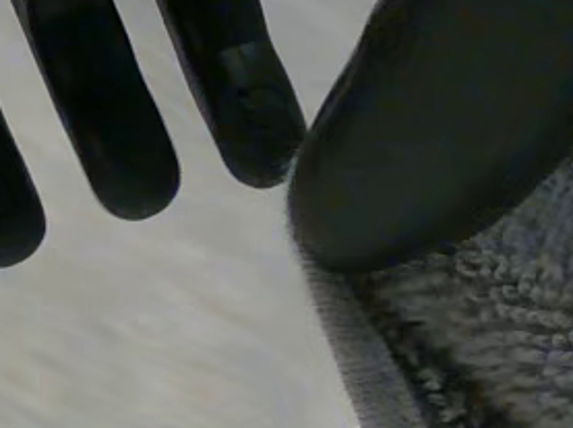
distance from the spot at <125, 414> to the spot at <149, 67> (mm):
239
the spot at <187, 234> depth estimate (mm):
559
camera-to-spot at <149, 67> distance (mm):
564
